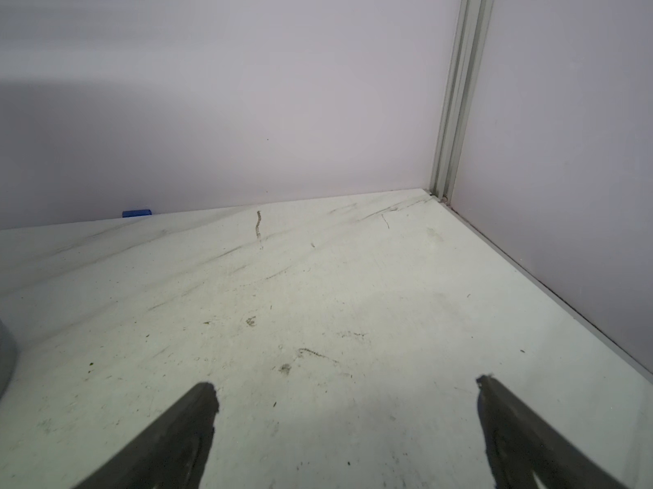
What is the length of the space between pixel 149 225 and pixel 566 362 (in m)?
0.469

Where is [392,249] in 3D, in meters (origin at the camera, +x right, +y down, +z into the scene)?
(0.080, 0.005, 0.327)

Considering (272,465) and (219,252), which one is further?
(219,252)

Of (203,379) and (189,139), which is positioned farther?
(189,139)

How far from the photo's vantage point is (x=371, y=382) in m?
0.198

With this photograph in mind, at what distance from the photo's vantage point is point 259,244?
1.118 ft

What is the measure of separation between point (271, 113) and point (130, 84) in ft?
0.564

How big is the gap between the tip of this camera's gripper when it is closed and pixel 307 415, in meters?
0.104

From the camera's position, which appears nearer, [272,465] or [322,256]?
[272,465]

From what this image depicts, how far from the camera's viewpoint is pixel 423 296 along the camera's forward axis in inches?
10.36

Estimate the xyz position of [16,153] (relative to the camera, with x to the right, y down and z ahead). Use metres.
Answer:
(-0.390, -0.109, 0.370)

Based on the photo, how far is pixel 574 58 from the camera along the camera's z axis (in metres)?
0.267

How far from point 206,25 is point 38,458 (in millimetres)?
401

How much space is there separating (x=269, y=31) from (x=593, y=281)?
1.544ft

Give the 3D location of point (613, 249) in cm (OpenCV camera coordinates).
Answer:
(28.8, 0.4, 25.8)

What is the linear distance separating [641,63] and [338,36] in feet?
1.047

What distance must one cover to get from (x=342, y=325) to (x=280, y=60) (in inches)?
13.15

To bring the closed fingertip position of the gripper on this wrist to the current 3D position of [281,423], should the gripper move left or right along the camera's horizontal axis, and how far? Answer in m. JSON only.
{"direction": "left", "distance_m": 0.033}

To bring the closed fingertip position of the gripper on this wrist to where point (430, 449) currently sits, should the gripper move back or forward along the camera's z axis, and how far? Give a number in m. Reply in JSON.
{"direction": "forward", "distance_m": 0.068}

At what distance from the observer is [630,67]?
8.83 inches

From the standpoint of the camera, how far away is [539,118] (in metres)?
0.311

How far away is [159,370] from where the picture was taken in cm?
21.2

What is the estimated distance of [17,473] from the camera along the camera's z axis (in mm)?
165

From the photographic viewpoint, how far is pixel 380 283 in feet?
0.919

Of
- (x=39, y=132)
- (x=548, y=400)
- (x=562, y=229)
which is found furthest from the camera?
(x=39, y=132)

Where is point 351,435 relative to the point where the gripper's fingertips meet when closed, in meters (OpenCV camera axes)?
(0.011, 0.062, 0.076)

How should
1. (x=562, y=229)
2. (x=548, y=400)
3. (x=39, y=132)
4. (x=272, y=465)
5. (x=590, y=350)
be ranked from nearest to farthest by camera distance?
(x=272, y=465), (x=548, y=400), (x=590, y=350), (x=562, y=229), (x=39, y=132)
